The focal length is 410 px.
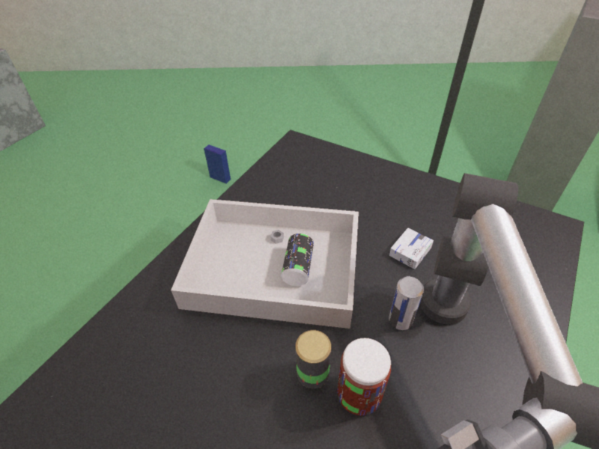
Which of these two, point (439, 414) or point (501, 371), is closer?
point (439, 414)

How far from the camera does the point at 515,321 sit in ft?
2.104

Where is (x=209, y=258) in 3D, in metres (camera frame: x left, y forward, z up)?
(0.234, 1.071, -0.088)

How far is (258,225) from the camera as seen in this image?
1.151 meters

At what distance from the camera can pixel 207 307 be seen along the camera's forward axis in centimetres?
94.9

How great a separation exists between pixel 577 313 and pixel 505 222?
161.0cm

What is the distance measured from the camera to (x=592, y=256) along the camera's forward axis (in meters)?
2.166

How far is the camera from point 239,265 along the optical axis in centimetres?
105.4

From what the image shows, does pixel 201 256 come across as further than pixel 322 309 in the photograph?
Yes

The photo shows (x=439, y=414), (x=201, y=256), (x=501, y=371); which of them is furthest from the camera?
(x=201, y=256)

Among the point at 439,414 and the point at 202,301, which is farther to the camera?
the point at 202,301

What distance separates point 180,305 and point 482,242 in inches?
25.92

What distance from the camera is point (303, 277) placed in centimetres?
97.1

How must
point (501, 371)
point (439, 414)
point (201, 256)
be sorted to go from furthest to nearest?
point (201, 256) → point (501, 371) → point (439, 414)

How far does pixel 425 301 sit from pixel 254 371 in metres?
0.407

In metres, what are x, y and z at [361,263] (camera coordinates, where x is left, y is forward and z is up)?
(-0.157, 1.055, -0.100)

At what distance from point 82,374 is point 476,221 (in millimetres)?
838

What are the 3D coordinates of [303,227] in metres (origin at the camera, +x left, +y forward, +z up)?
(-0.011, 1.133, -0.007)

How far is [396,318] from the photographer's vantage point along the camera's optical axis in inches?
35.27

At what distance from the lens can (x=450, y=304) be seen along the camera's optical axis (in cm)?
91.1

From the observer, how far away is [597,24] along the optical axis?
1691mm

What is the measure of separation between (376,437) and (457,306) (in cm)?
33.5

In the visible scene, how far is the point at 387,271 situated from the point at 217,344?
0.445 metres
